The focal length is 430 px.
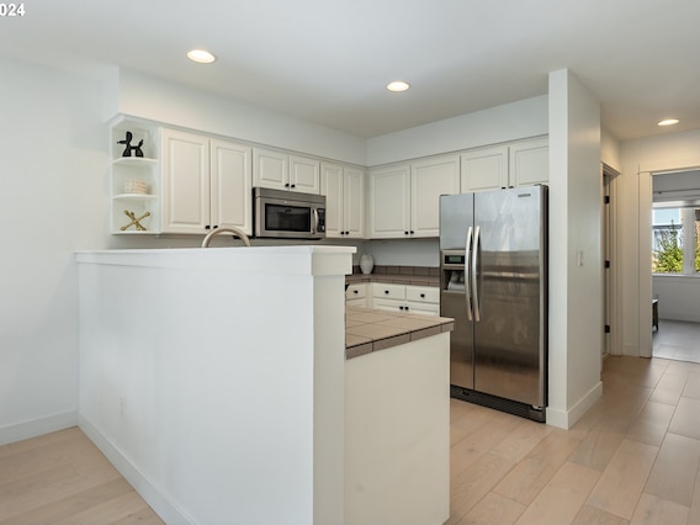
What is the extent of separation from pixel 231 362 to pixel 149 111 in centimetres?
228

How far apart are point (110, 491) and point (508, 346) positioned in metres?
2.56

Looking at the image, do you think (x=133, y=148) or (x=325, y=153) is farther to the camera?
(x=325, y=153)

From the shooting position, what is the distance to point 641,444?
2.57m

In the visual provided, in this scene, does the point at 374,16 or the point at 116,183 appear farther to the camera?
the point at 116,183

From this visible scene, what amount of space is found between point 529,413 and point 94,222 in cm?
337

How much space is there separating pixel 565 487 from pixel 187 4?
9.90ft

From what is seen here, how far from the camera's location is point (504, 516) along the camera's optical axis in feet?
6.20

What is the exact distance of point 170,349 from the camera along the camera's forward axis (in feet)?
6.20

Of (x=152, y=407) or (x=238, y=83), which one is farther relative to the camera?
(x=238, y=83)

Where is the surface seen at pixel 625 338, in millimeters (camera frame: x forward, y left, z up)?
(4786, -3110, -855)

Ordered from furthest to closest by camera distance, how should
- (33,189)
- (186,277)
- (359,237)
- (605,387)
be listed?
(359,237) > (605,387) > (33,189) > (186,277)

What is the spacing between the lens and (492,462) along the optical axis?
2.38 metres

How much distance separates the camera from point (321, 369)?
1.23m

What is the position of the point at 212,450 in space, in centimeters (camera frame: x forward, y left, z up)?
(164, 51, -70)

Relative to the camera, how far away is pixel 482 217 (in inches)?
126

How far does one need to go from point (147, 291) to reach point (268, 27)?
4.98ft

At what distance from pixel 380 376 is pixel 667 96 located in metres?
3.45

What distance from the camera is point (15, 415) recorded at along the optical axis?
2852 millimetres

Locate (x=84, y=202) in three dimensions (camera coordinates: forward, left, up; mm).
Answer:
(3090, 1856, 419)

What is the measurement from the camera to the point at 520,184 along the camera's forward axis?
139 inches

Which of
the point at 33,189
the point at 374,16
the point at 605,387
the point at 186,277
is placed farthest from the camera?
the point at 605,387

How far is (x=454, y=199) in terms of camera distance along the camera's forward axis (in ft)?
11.1
